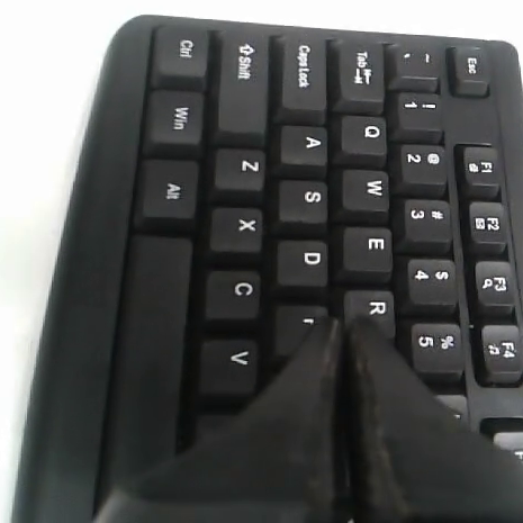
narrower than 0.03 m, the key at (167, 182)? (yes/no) yes
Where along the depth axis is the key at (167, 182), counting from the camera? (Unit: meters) approximately 0.160 m
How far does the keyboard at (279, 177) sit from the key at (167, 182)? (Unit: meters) approximately 0.032 m
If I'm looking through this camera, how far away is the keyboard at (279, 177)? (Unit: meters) approximately 0.167 m
